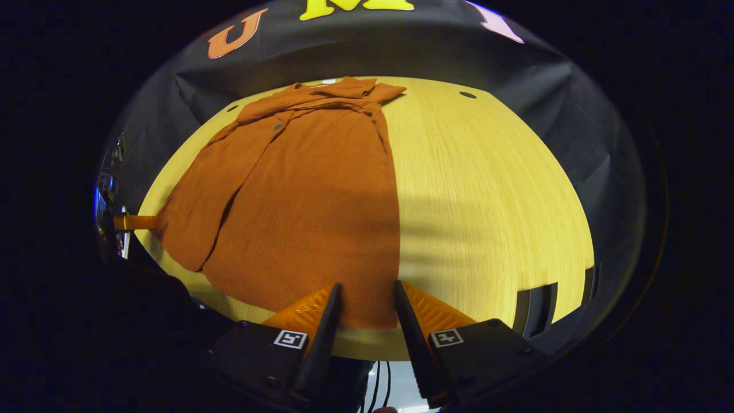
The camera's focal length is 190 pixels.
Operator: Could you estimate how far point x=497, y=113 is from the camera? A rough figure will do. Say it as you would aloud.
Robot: Three hundred twenty-seven millimetres.
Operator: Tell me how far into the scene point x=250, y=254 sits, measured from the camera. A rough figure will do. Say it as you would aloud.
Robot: One hundred fifty-seven millimetres.
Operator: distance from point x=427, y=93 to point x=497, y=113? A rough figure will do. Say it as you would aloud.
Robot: Two hundred three millimetres.
